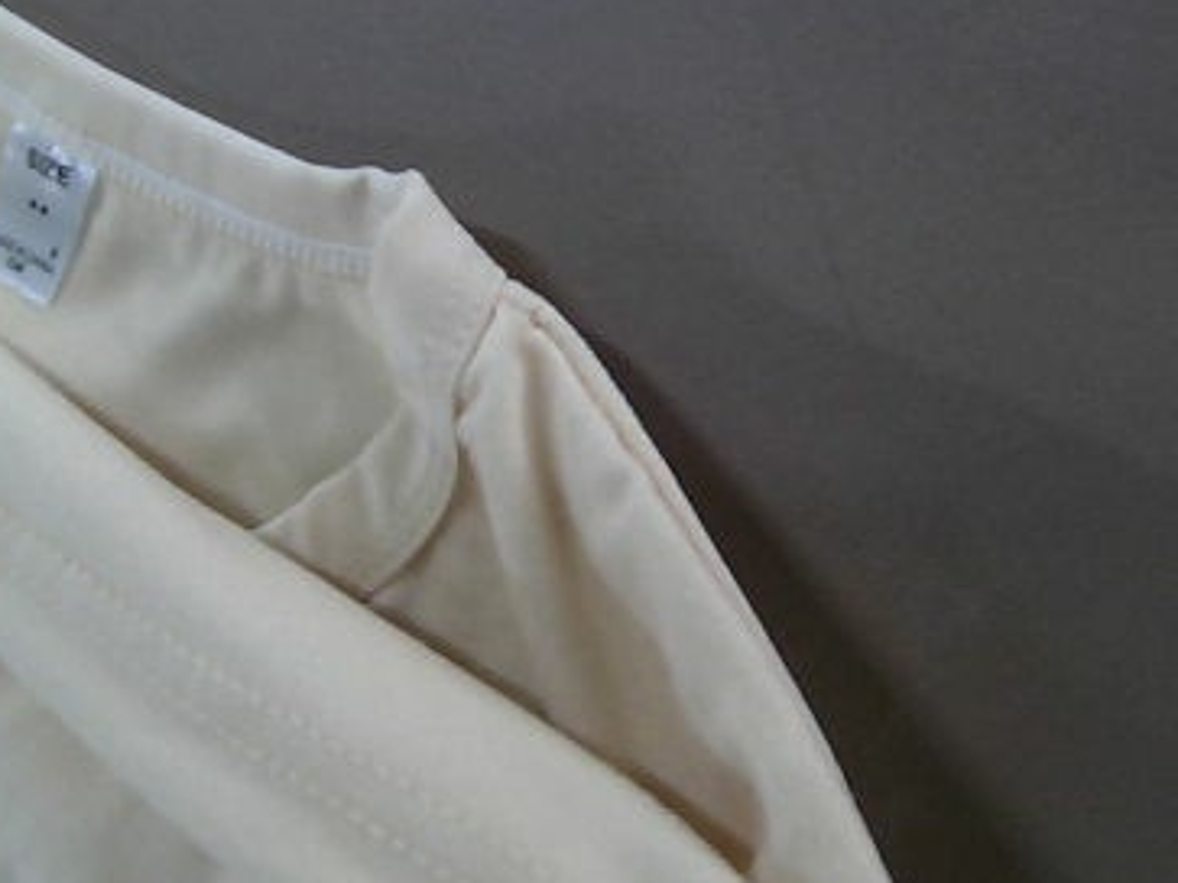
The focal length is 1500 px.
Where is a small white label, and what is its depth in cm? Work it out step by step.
Location: (27, 241)
Endpoints: (11, 288), (56, 142)
Size in pixels = √((56 − 11)² + (288 − 142)²) = 153 px
Actual size ≈ 2.6 cm
Distance = focal length × actual size / size in pixels = 1500 × 2.6 / 153 = 25.5 cm
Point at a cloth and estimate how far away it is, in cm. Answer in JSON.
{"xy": [264, 751], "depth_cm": 20.2}
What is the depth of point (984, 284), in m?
0.195
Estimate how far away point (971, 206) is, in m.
0.196
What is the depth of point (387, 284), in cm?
22.4
